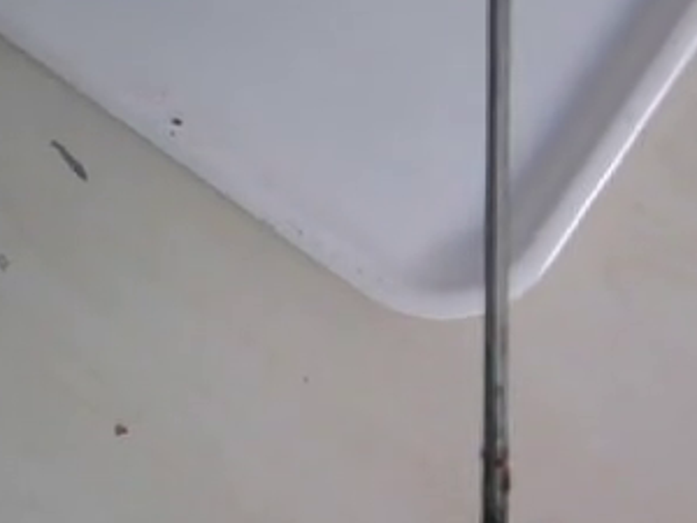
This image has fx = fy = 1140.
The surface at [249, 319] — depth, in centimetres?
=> 28.4 cm
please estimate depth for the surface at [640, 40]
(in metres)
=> 0.250 m
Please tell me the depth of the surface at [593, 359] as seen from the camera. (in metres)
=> 0.252 m
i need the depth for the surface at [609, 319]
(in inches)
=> 9.9 in
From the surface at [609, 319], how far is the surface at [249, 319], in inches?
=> 3.5 in
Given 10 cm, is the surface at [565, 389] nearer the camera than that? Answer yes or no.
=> no
